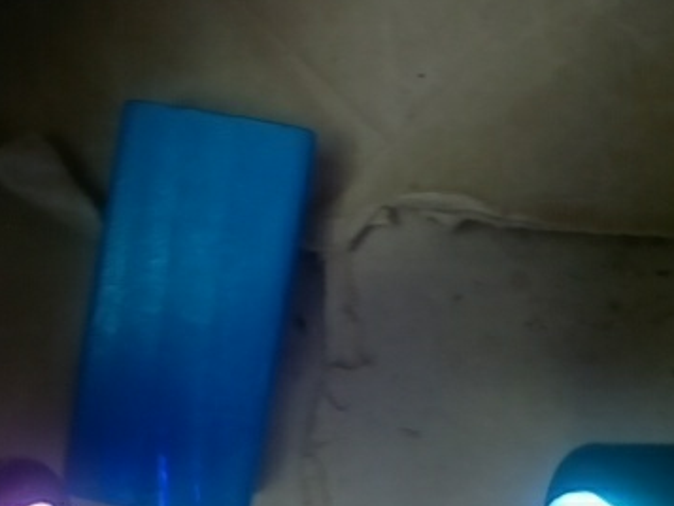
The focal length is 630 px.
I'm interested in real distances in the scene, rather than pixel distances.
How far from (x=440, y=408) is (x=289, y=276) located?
0.130 feet

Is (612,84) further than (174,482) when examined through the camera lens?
Yes

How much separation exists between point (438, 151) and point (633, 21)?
4.5 centimetres

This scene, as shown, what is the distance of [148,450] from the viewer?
0.095 m

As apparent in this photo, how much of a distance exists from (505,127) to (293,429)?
68mm

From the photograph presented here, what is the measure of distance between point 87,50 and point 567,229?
94 mm

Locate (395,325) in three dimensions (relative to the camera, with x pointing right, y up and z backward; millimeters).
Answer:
(11, -13, -116)

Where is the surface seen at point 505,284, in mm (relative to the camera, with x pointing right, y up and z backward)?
(31, -6, -118)

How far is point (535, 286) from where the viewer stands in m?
0.118

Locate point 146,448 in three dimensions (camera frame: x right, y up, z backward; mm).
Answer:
(-30, -31, -95)

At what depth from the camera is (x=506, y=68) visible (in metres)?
0.120

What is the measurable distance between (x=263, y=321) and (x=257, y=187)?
2.1 centimetres

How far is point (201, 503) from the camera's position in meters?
0.094

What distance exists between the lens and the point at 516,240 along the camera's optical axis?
0.118m

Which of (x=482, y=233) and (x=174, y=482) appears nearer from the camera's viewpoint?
(x=174, y=482)

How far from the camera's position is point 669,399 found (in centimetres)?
11.5

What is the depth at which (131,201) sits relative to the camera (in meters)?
0.098

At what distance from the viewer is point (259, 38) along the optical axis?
117mm

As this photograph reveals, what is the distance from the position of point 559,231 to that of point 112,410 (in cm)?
8.5

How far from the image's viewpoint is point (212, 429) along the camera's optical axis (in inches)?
3.75
